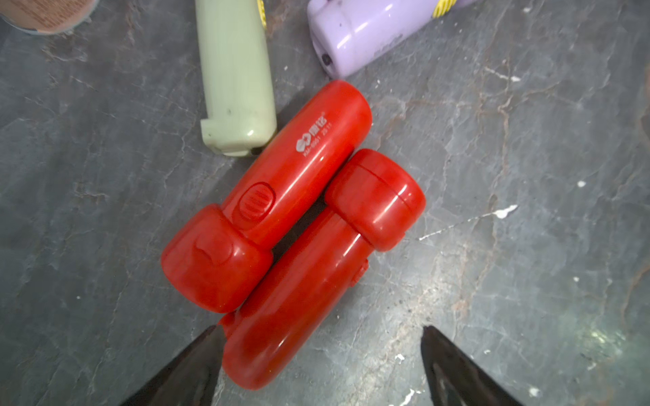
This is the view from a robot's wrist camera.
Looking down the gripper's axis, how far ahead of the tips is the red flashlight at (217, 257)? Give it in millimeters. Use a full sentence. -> Ignoring sideways offset, the red flashlight at (217, 257) is ahead of the fingertips along the approach axis by 16 mm.
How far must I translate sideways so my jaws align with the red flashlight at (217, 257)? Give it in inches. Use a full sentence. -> Compared with the fingertips, the red flashlight at (217, 257) sits off to the side by 1.8 in to the left.
